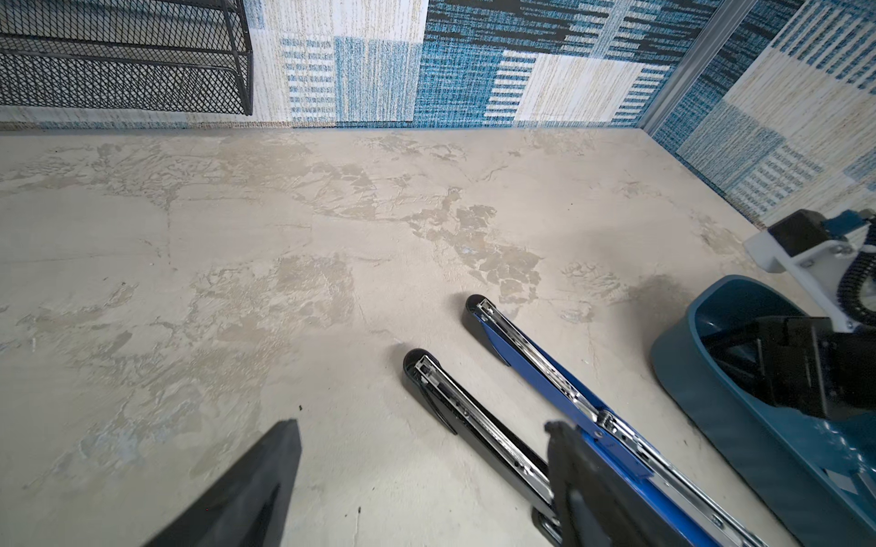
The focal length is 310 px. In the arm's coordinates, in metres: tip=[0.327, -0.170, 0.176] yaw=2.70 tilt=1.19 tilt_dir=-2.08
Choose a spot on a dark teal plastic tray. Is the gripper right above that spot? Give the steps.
Dark teal plastic tray: pixel (783, 447)
Going straight down, the gripper lands at: (378, 503)
Offset right in the picture ≈ 0.299 m
Offset up in the picture ≈ 0.030 m
Picture right, in the arm's axes = (cos(yaw), sin(yaw)) = (cos(2.70), sin(2.70)) = (-0.904, 0.427)
Picture up, in the arm's axes = (-sin(yaw), cos(yaw)) = (-0.427, -0.904)
Move = offset right * picture right + offset up * picture up = 0.299 * (-0.904, 0.427) + 0.030 * (-0.427, -0.904) = (-0.283, 0.101) m
New position = tip + move = (0.327, -0.170) + (-0.283, 0.101) = (0.044, -0.069) m
Distance to move = sqrt((-0.283)^2 + 0.101^2) = 0.300 m
Lined up (within 0.02 m)? 0.300 >= 0.02, so no
